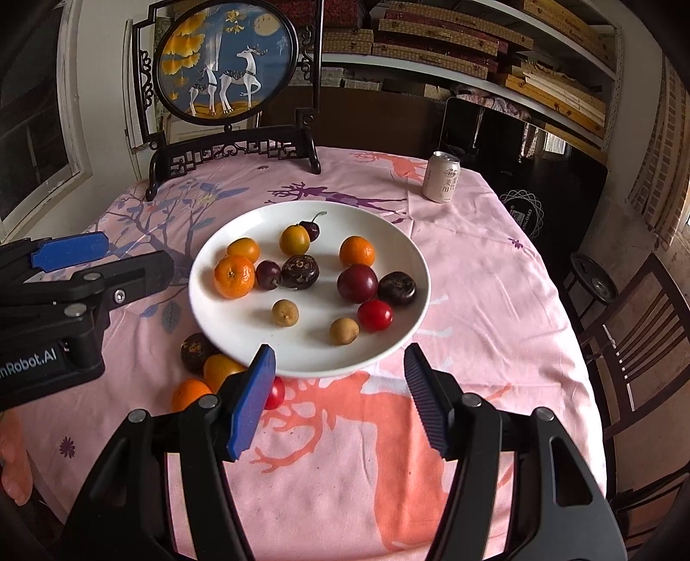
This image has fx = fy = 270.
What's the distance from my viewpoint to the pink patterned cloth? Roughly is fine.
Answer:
161 mm.
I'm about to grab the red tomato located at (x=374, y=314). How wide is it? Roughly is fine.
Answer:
32 mm.
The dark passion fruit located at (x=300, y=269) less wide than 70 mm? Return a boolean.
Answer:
True
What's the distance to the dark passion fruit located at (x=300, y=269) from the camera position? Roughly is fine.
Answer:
273 mm.
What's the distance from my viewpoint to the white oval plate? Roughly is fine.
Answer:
240 mm.
